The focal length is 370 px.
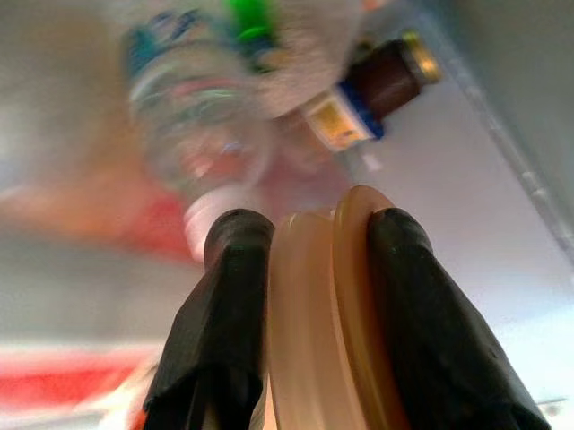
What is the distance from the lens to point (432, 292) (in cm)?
6.3

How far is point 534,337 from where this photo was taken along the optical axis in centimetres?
32.8

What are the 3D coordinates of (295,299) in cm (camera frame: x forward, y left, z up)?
(7.3, -0.1, -1.7)

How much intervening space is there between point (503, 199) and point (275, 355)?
1.196ft

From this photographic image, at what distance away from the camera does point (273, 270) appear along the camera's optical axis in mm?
80

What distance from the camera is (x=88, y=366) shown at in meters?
0.26

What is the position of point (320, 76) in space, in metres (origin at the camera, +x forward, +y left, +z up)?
(0.327, -0.027, 0.125)

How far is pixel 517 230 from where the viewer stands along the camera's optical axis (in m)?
0.35

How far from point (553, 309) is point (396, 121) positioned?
25.4 cm

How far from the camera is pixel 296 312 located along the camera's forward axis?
0.07 meters

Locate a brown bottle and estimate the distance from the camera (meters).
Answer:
(385, 75), 0.415 meters

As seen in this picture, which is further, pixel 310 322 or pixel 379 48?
pixel 379 48

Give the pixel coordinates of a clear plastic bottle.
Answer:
(193,134)

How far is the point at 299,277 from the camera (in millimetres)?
77

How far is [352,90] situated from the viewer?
41.0 centimetres

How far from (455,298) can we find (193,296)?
0.156ft

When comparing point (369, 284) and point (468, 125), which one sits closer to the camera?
point (369, 284)

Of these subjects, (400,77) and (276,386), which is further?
(400,77)

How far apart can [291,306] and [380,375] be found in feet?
0.07
